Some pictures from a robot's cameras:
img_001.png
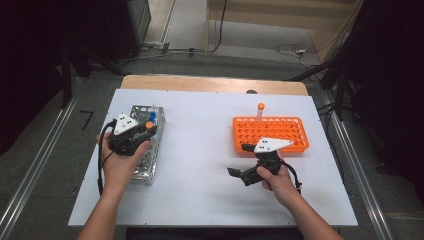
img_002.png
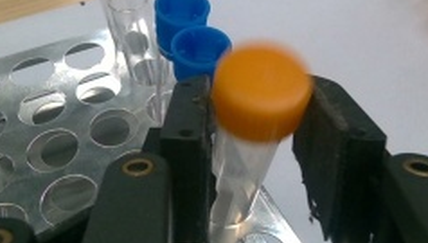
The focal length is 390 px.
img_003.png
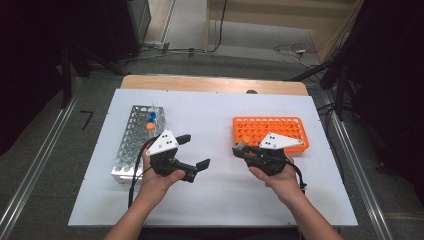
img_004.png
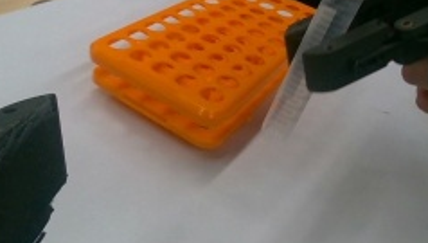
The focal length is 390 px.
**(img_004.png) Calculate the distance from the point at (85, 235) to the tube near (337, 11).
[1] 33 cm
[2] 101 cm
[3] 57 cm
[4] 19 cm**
4

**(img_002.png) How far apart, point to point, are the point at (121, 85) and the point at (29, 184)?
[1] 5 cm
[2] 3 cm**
1

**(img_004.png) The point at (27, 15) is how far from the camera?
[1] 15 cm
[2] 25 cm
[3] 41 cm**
3

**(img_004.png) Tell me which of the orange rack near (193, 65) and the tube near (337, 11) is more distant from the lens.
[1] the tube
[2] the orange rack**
2

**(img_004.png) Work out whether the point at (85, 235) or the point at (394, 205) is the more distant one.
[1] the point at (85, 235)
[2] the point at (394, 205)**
2

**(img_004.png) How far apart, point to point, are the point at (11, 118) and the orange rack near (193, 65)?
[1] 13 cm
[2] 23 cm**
2

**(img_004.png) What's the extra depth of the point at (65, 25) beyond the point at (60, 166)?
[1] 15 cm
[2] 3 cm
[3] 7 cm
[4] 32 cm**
4

